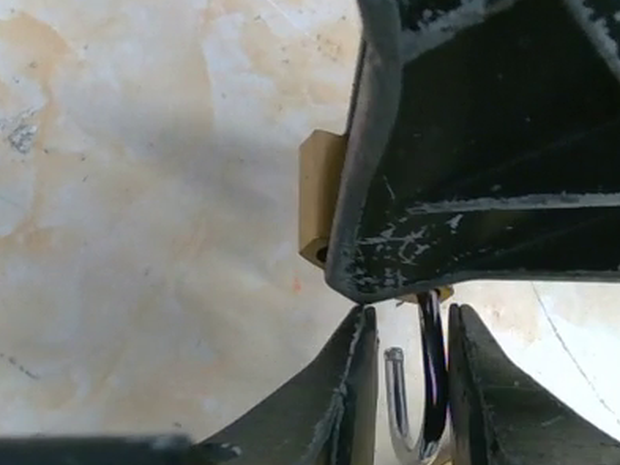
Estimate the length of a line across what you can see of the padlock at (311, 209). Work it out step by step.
Physical size ≈ 2.8 cm
Endpoints: (304, 256), (325, 132)
Size in the image = √((325 − 304)² + (256 − 132)²) = 126 px
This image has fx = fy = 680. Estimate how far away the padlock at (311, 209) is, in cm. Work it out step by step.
Depth = focal length × physical size ÷ size in the image = 680 × 2.8 ÷ 126 = 15.1 cm
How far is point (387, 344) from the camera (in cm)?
19.0
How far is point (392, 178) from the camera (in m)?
0.100
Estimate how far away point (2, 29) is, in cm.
17.6
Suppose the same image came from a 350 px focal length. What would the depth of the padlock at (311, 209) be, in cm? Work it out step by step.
Depth = focal length × physical size ÷ size in the image = 350 × 2.8 ÷ 126 = 7.8 cm
